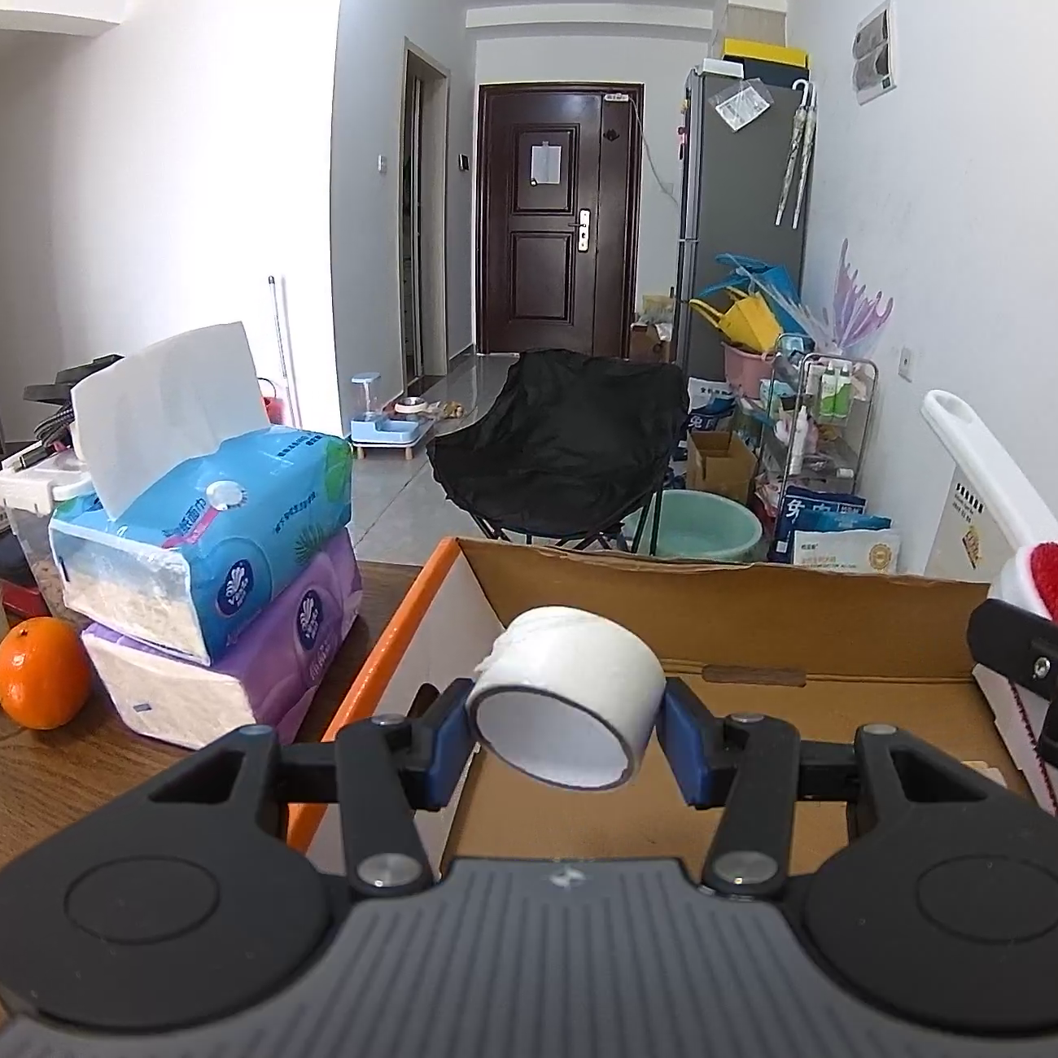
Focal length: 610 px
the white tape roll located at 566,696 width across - 0.04m.
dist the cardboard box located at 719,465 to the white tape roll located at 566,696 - 1.88m.
